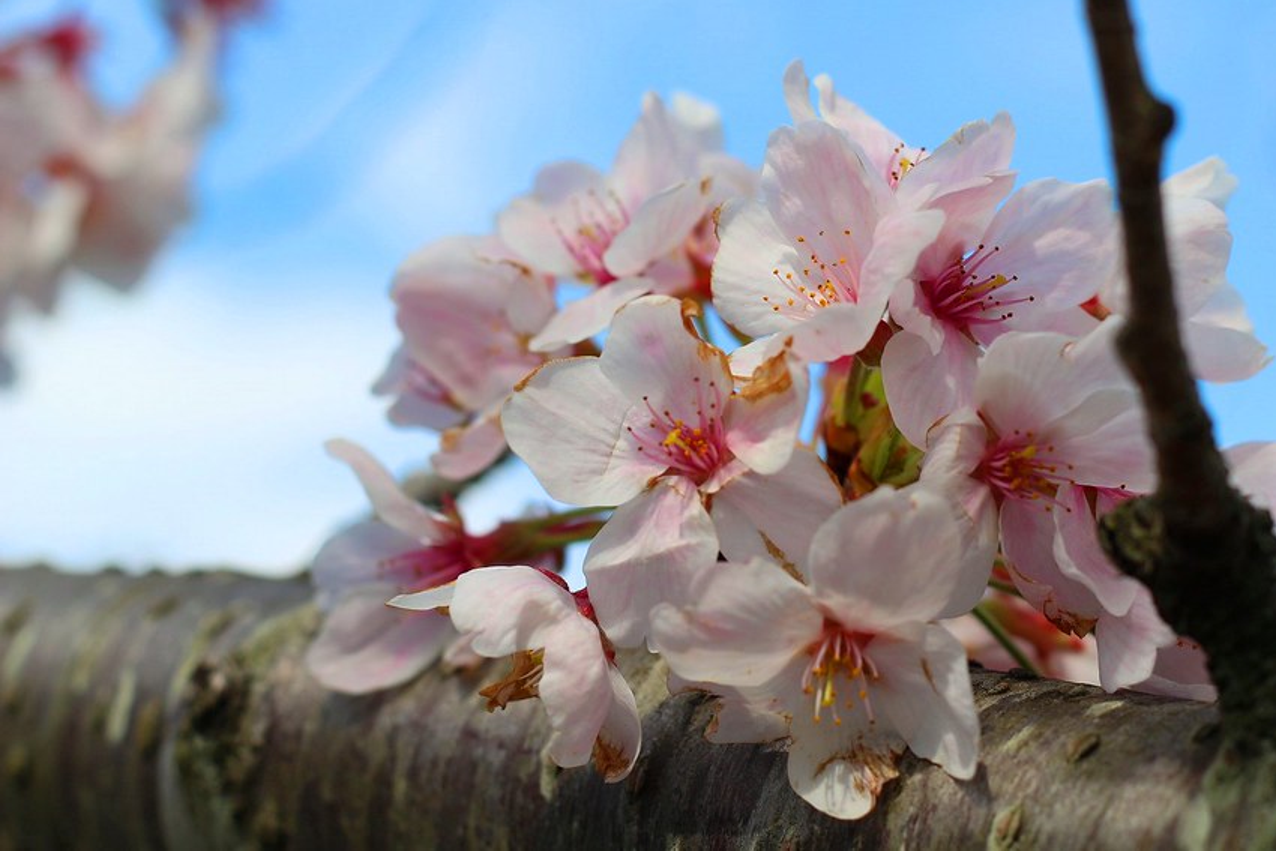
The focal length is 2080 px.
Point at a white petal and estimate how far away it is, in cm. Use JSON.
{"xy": [737, 626], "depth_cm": 22.9}
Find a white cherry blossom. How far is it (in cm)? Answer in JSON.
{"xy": [838, 650], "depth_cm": 23.3}
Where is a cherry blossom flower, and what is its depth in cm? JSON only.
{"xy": [653, 448], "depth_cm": 24.7}
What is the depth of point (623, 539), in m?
0.24
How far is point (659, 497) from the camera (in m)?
0.24
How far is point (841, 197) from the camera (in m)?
0.25
